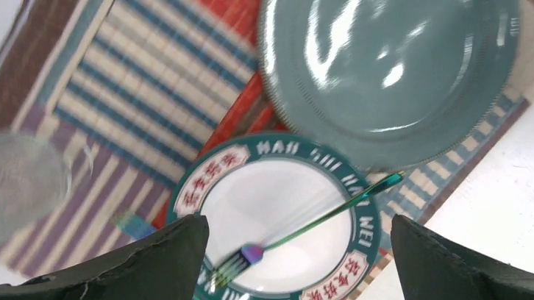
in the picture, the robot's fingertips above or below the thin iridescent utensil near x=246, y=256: Above.
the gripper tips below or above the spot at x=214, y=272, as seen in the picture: Above.
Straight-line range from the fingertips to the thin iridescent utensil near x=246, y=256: 19 centimeters.
